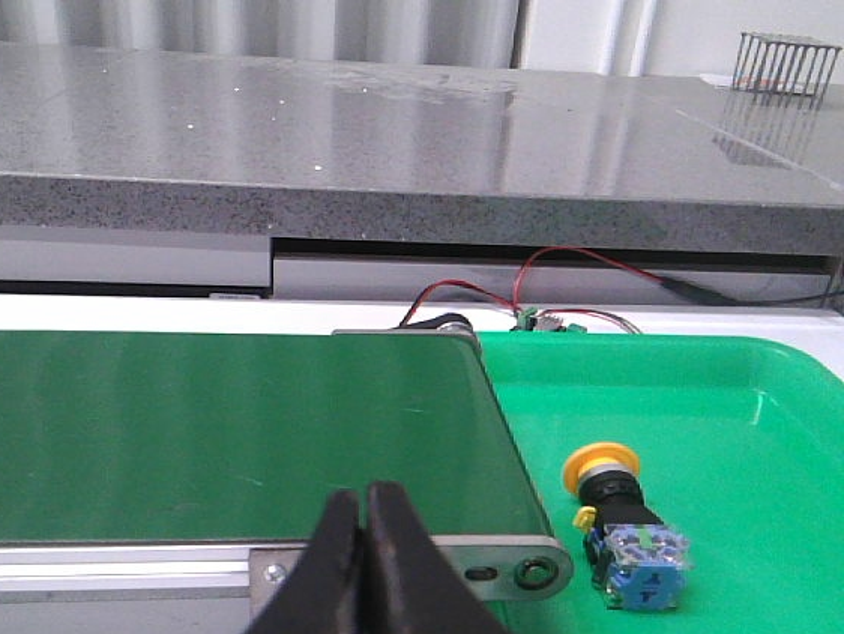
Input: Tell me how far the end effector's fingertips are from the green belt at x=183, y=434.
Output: About 19.1 cm.
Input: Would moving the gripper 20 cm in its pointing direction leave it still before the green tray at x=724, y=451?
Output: yes
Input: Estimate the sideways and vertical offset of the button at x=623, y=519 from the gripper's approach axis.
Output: In the gripper's own frame, pointing the fingers straight at the button at x=623, y=519 calls for a shift of 11.0 cm right and 10.9 cm down.
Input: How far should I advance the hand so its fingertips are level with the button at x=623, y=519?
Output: Around 16.8 cm forward.
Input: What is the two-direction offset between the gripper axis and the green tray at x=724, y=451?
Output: Move the gripper 19.4 cm right and 12.3 cm down.
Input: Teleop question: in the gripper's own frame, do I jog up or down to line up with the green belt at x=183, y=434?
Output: Go down.
